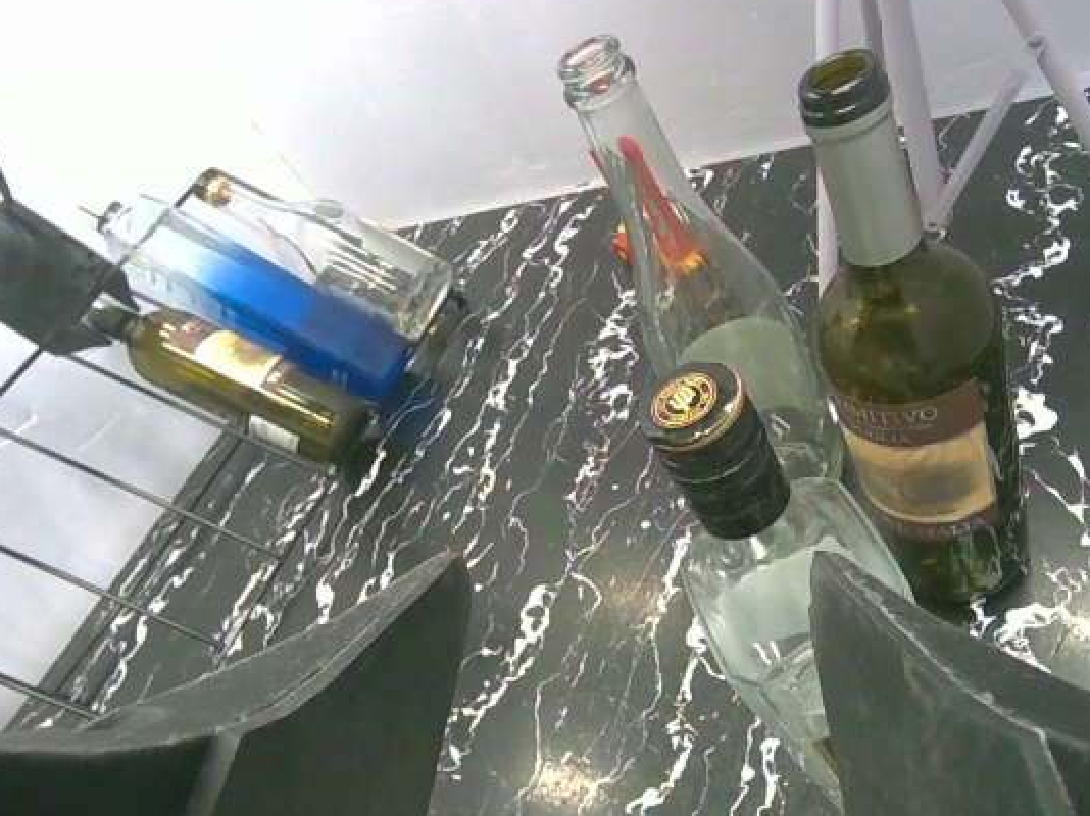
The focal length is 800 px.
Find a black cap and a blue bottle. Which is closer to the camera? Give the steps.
Black cap: pixel (705, 429), depth ≈ 20.1 cm
Blue bottle: pixel (201, 272), depth ≈ 73.0 cm
Depths: 20.1 < 73.0
Closer to the camera: black cap
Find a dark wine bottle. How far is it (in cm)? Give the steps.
Location: (190, 358)
Edge pixels: (207, 409), (243, 339)
Span in the image = √((243 - 207)² + (409 - 339)²) = 79 px
Physical span ≈ 7.1 cm
Depth = focal length · physical span / span in the image = 800 · 7.1 / 79 = 71.9 cm
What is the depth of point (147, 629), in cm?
73.9
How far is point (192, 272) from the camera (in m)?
0.73
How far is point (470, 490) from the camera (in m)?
0.67
